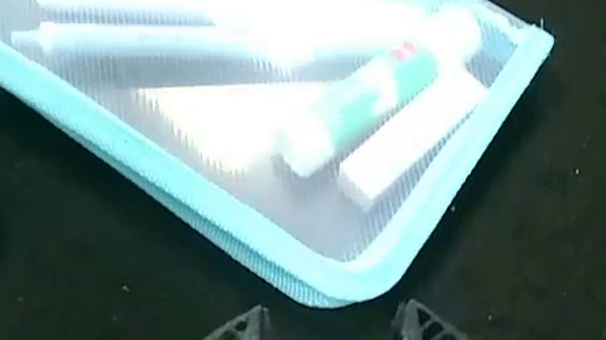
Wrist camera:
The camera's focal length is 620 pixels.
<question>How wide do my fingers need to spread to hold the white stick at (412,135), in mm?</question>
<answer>Around 19 millimetres.</answer>
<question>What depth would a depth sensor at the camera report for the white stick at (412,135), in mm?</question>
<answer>Around 229 millimetres.</answer>
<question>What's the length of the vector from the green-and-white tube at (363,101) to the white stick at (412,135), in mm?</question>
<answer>Around 23 millimetres.</answer>
